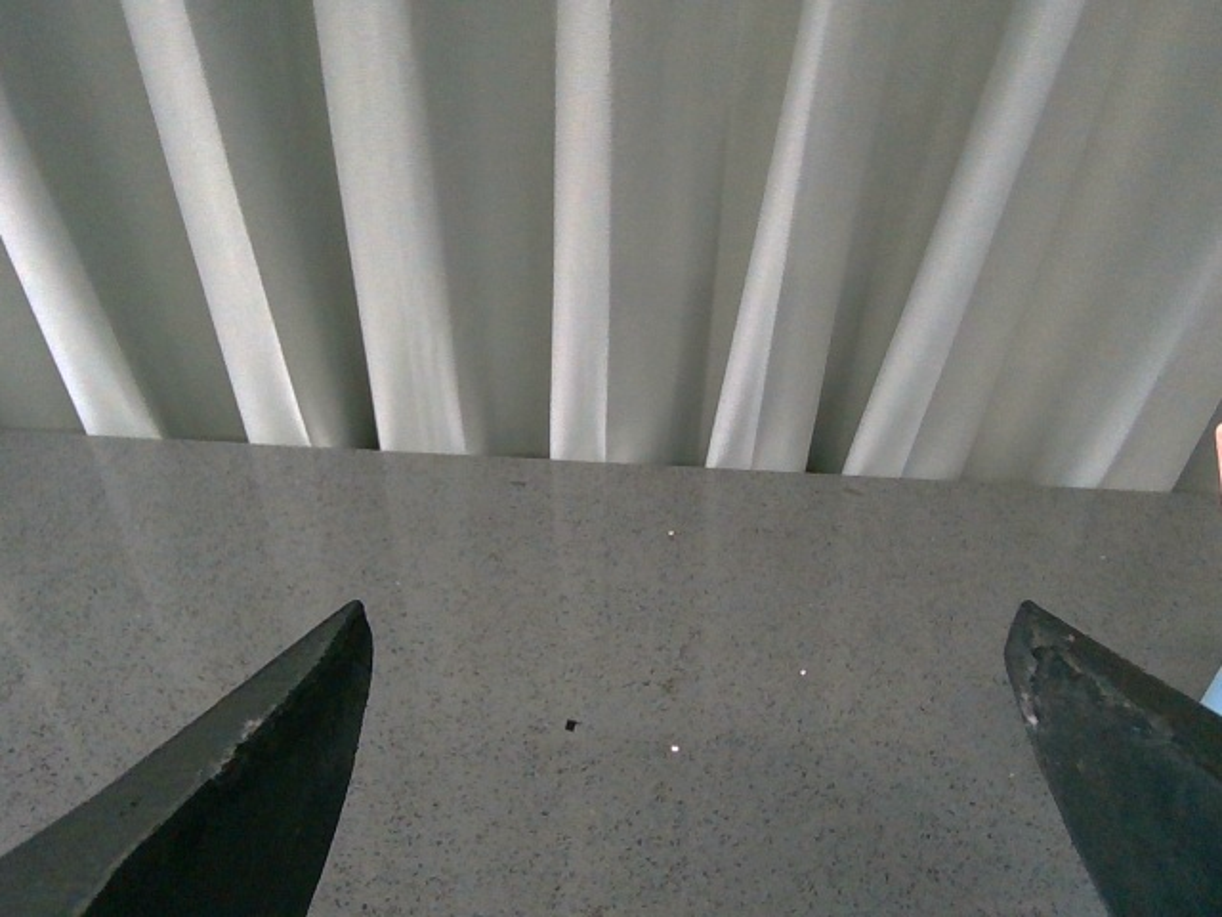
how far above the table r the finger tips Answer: I'd estimate 26.5 cm.
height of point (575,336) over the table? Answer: It's 12.0 cm up.
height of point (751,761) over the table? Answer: It's 0.0 cm up.
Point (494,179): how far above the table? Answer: It's 22.8 cm up.
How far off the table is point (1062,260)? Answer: It's 18.5 cm up.
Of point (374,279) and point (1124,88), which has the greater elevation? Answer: It's point (1124,88).
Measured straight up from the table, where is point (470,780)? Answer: Its height is 0.0 cm.
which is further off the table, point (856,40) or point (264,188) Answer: Point (856,40) is higher.
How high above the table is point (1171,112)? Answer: It's 28.6 cm up.
